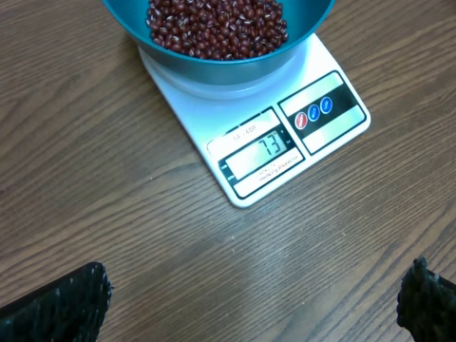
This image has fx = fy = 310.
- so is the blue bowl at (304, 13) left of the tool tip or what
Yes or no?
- No.
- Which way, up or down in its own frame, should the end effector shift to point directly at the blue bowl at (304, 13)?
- Up.
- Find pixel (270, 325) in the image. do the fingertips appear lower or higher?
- Higher.
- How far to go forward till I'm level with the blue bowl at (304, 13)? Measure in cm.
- 21.3 centimeters.
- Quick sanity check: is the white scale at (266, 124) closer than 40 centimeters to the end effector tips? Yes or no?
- Yes.
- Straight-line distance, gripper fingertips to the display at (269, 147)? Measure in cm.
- 17.9 centimeters.
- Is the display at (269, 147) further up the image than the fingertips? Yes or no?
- Yes.
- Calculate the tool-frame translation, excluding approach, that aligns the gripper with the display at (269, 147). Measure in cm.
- 0.7 centimeters to the right, 2.6 centimeters down.
